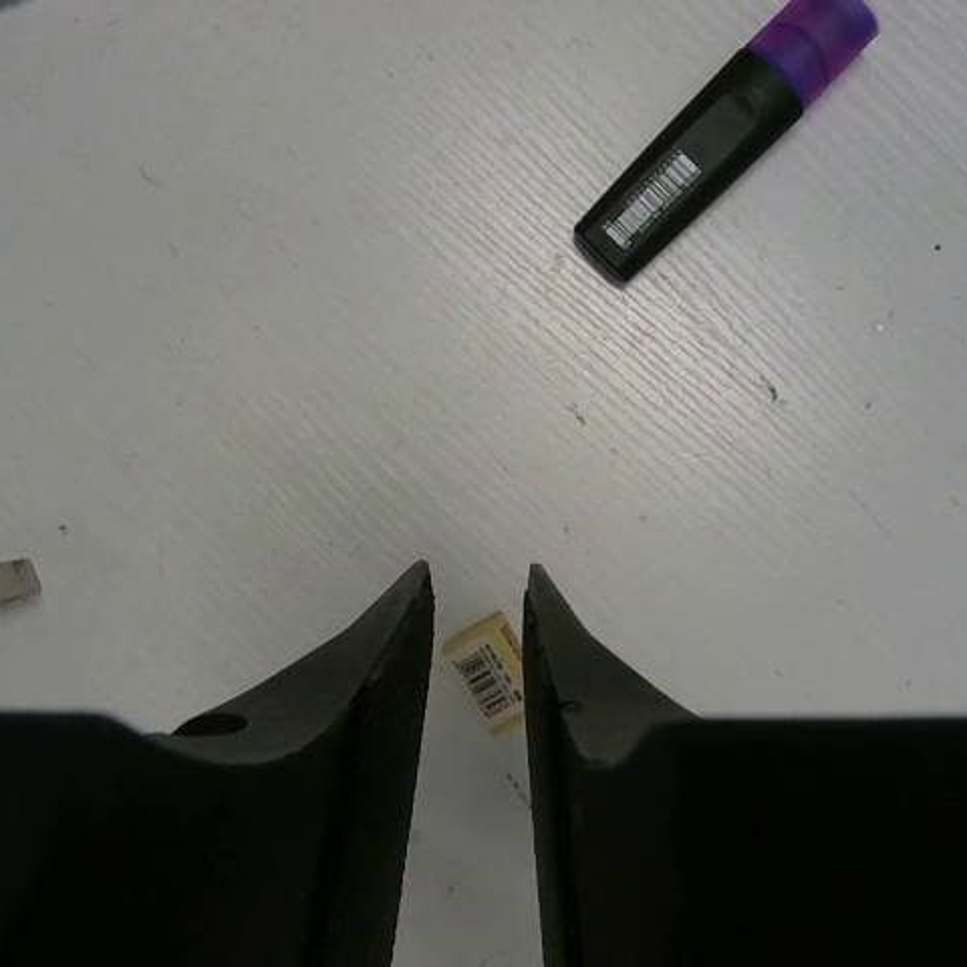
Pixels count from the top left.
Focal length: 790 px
how far away is the purple marker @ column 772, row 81 from the camera in this shot
Use centimeters.
23.1

So is the purple marker left of the fingers, or right of them?
right

